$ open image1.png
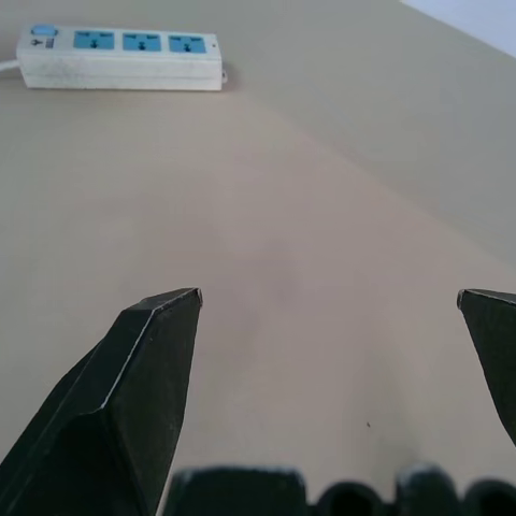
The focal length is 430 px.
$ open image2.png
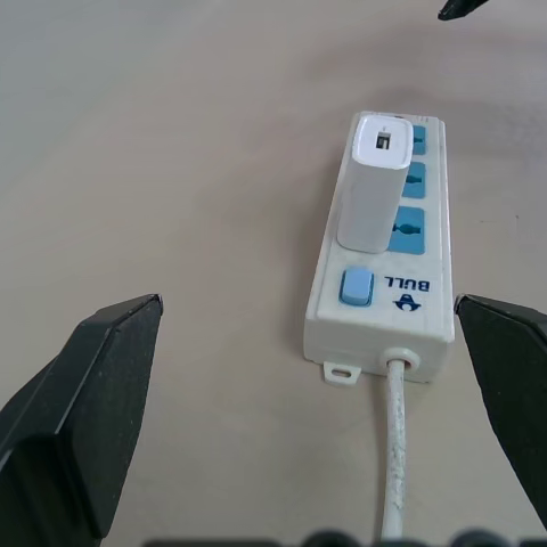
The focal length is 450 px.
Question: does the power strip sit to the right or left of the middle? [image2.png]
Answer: right

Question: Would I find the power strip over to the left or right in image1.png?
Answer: left

